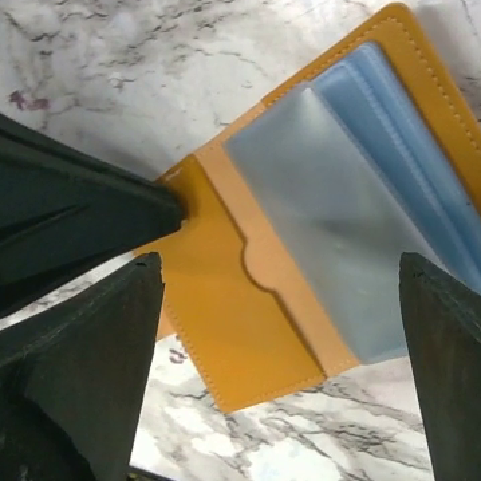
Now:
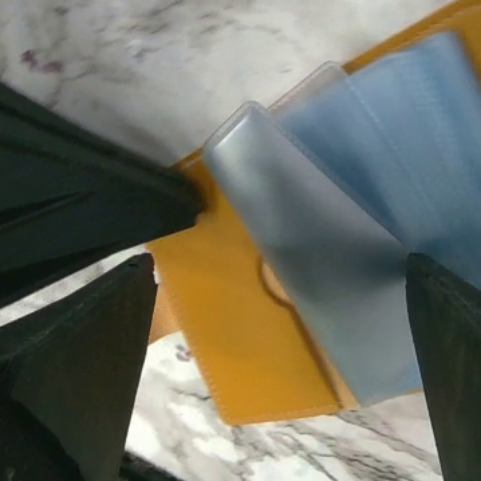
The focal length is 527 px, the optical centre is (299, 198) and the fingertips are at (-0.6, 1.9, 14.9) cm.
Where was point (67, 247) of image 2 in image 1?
[67, 256]
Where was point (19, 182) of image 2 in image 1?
[25, 199]
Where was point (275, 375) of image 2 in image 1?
[262, 359]
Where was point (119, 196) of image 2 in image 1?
[112, 206]
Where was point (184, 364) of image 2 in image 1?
[178, 367]
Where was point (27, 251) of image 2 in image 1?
[33, 261]
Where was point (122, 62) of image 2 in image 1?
[104, 93]
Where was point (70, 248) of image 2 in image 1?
[70, 257]
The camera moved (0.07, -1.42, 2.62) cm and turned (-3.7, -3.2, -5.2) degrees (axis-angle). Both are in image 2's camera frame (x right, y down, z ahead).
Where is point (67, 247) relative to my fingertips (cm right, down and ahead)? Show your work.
Match in image 1: (67, 256)
Lens distortion: small
Without the rotation = (67, 256) rotated by (3.7, 3.2, 5.2) degrees = (99, 202)
Shift in y = 202 - 247 = -45 px
Pixels from centre = 202 - 198 = 4 px
Depth = (focal length * move down - pixels from centre * move ahead) / shift = (527 * (-1.42) - 4 * 2.62) / (-45) = (-748.34 - 10.48) / (-45) = -758.82 / (-45) = 16.9 cm
Right of the camera = (x - centre x) * depth / focal length = (67 - 299) * 16.9 / 527 = -7.4 cm
Down from the camera = (y - centre y) * depth / focal length = (247 - 198) * 16.9 / 527 = 1.6 cm
Offset = (right, down, depth) - fingertips = (-7.4, 1.6, 16.9) - (-0.6, 1.9, 14.9) = (-6.8, -0.3, 2.0) cm
Between the fingers? no
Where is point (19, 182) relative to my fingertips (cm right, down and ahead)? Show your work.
Match in image 1: (25, 199)
Lens distortion: small
Without the rotation = (25, 199) rotated by (3.7, 3.2, 5.2) degrees = (63, 142)
Shift in x = 63 - 19 = 44 px
Pixels from centre = 63 - 299 = -236 px
Depth = (focal length * move right - pixels from centre * move ahead) / shift = (527 * 0.07 - (-236) * 2.62) / 44 = (36.89 - (-618.32)) / 44 = 655.21 / 44 = 14.9 cm
Right of the camera = (x - centre x) * depth / focal length = (19 - 299) * 14.9 / 527 = -7.9 cm
Down from the camera = (y - centre y) * depth / focal length = (182 - 198) * 14.9 / 527 = -0.5 cm
Offset = (right, down, depth) - fingertips = (-7.9, -0.5, 14.9) - (-0.6, 1.9, 14.9) = (-7.3, -2.4, 0.0) cm
Between the fingers? no
